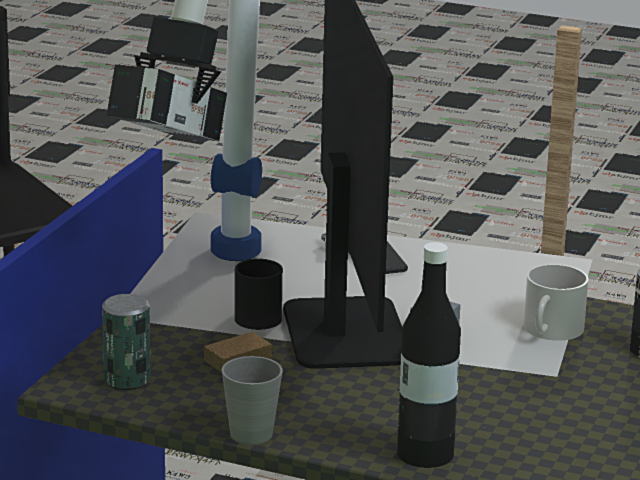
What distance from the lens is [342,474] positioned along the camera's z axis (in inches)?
104.20

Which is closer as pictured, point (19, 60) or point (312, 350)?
point (312, 350)

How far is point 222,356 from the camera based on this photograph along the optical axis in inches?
113.29

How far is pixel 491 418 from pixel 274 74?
4262mm

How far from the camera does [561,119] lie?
5090mm

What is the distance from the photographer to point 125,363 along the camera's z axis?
2.809m

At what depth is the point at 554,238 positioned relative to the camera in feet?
17.127

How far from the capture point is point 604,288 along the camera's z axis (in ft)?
17.728

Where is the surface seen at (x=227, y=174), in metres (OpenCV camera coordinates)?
(-0.146, -0.104, 3.190)

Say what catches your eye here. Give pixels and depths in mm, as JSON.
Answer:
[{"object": "monitor", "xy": [351, 204], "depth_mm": 2884}, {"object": "mug", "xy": [258, 294], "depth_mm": 2990}]

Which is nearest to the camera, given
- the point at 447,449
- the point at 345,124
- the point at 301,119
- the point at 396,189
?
the point at 447,449

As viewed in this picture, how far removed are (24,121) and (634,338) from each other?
3.824 metres

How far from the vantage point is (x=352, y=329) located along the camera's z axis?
9.841 feet

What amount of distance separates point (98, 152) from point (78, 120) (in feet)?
0.962

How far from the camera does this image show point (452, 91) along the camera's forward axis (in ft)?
22.393

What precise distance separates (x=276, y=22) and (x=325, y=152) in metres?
4.394

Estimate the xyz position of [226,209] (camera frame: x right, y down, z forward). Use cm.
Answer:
(-15.0, -4.9, 322.3)

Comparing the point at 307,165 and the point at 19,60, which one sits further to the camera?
the point at 19,60
